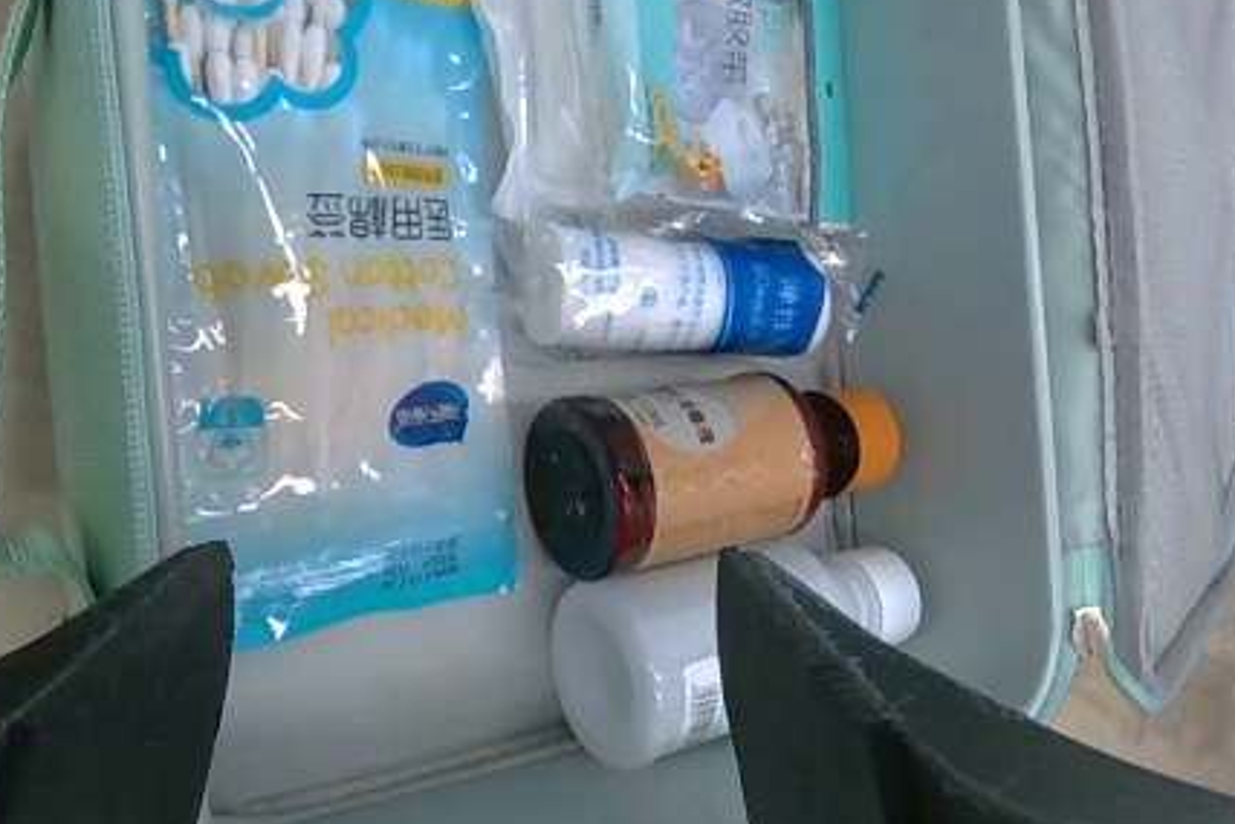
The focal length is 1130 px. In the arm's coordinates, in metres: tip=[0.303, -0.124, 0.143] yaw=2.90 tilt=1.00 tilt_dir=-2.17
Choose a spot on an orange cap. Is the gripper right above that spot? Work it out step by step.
Orange cap: pixel (877, 432)
Going straight down, the gripper lands at: (248, 528)
Gap right in the picture ≈ 0.165 m
Gap up in the picture ≈ 0.023 m
Picture right, in the arm's axes = (cos(yaw), sin(yaw)) = (cos(2.90), sin(2.90)) = (-0.971, 0.239)
Picture up, in the arm's axes = (-sin(yaw), cos(yaw)) = (-0.239, -0.971)
Move = gap right × picture right + gap up × picture up = 0.165 × (-0.971, 0.239) + 0.023 × (-0.239, -0.971) = (-0.166, 0.017) m
Target = tip + move = (0.303, -0.124) + (-0.166, 0.017) = (0.137, -0.107) m
Distance to move = √((-0.166)² + 0.017²) = 0.167 m
Lined up (within 0.02 m)? 0.167 ≥ 0.02, so no
